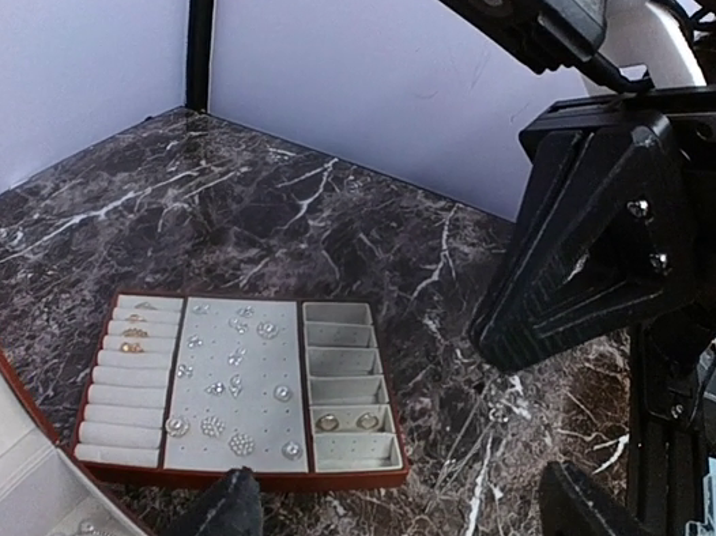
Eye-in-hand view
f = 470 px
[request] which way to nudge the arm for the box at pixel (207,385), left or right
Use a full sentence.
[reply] To reach the box at pixel (207,385), the hand has to go left.
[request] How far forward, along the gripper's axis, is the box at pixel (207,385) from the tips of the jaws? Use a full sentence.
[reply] Depth-wise, along the approach, the box at pixel (207,385) lies in front of the fingers by 158mm.
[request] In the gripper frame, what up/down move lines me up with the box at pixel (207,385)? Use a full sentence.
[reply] The up/down offset of the box at pixel (207,385) from the tool axis, in the end effector's frame, is 113mm down.
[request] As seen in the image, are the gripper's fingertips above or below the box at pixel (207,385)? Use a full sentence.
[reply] In the image, the gripper's fingertips are below the box at pixel (207,385).
